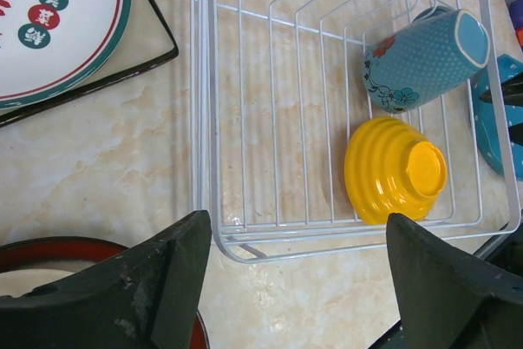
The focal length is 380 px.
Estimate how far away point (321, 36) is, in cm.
41.0
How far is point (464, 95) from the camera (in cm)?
53.9
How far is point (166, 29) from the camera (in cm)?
30.0
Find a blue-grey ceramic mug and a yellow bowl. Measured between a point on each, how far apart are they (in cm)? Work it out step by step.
Blue-grey ceramic mug: pixel (423, 61), depth ≈ 34.1 cm
Yellow bowl: pixel (395, 170), depth ≈ 35.0 cm
Offset across the image ≈ 10.2 cm
Depth offset = 35.0 - 34.1 = 0.9 cm
Total distance = sqrt(offset across the image^2 + depth offset^2) = sqrt(10.2^2 + 0.9^2) = 10.2 cm
